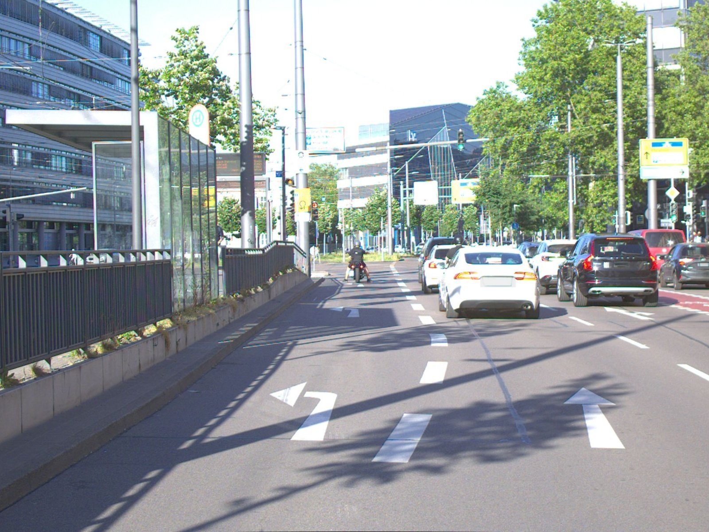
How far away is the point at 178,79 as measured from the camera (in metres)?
32.3

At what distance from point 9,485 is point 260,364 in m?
10.1

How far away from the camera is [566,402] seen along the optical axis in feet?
48.4

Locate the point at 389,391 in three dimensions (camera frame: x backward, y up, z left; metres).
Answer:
(-15.64, -1.29, -0.36)

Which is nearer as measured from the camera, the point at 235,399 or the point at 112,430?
the point at 112,430

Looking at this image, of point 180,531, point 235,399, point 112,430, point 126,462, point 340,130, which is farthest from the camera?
point 340,130

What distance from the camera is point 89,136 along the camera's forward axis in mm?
21706

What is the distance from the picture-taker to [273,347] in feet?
70.9

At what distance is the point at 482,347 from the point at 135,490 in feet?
43.0

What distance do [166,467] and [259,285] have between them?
2060 centimetres

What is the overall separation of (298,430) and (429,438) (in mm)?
1150

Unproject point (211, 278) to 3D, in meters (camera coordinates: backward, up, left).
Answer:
(-23.61, -0.19, 2.22)

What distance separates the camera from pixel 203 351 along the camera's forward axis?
18.9 m

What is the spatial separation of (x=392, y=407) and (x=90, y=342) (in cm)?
287

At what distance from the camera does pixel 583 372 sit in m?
18.1

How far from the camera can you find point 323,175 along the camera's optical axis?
60912 millimetres

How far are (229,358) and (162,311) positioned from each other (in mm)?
1665

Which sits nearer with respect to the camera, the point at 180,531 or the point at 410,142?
the point at 180,531

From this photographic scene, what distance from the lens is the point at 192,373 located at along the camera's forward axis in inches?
633

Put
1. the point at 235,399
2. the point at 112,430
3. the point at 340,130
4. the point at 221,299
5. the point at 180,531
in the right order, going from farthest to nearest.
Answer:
the point at 340,130
the point at 221,299
the point at 235,399
the point at 112,430
the point at 180,531

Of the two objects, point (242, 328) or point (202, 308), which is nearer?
point (202, 308)

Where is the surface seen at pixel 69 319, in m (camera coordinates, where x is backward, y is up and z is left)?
(-12.67, -0.44, 2.38)

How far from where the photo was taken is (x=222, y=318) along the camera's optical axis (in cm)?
2252
